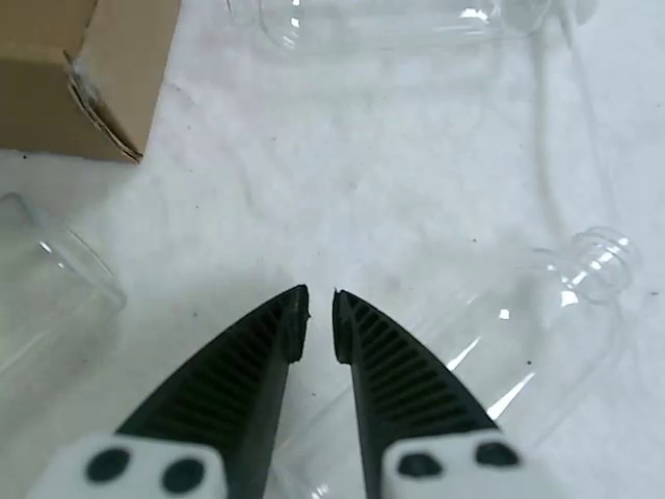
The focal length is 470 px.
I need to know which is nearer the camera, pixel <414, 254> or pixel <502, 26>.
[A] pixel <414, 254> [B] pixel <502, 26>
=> A
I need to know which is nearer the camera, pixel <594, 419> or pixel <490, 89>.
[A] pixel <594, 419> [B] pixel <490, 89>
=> A
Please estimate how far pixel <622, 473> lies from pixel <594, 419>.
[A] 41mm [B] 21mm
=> B
